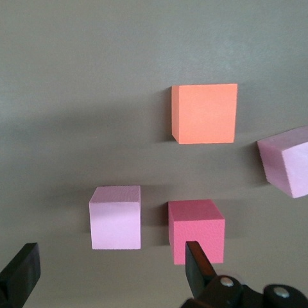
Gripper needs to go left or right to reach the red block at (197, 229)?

Right, as far as I can tell.

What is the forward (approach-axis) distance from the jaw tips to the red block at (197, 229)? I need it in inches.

Roughly 4.9 in.

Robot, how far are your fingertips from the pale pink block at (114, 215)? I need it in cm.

Looks like 12.2 cm.

